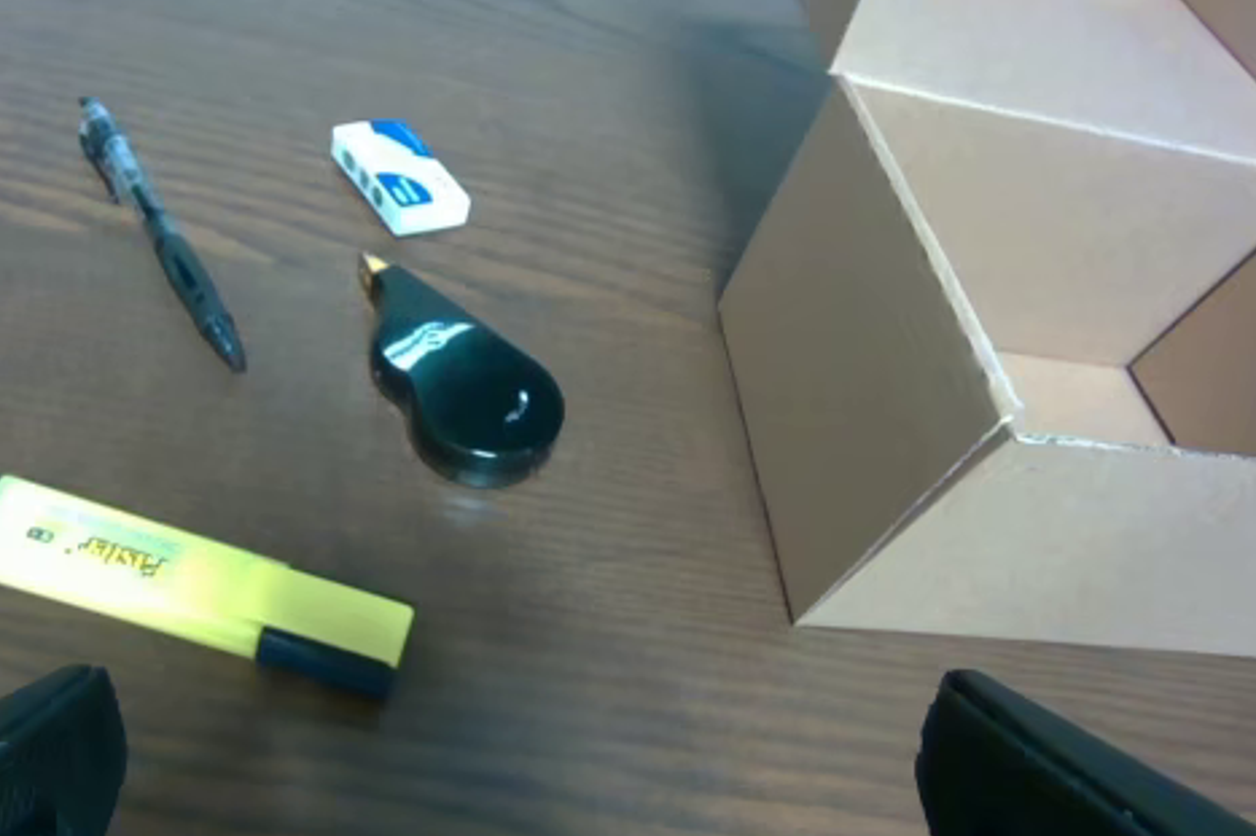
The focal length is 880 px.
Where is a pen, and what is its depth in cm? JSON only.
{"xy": [106, 143], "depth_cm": 30.7}
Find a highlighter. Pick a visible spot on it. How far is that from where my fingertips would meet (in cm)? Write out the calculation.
Where the fingertips would meet: pixel (507, 719), depth ~ 9.5 cm
Highlighter: pixel (20, 533), depth ~ 20.6 cm
Ahead = object depth - fingertip depth = 20.6 - 9.5 = 11.1 cm
Right of the fingertips ~ -11.7 cm
Down from the fingertips ~ -0.4 cm
Total distance = sqrt(ahead**2 + right**2 + down**2) = sqrt(11.1**2 + (-11.7)**2 + (-0.4)**2) = 16.1 cm
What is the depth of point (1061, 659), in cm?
26.8
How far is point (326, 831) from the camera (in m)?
0.194
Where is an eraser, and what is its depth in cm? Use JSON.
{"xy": [410, 189], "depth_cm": 31.5}
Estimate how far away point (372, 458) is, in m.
0.258
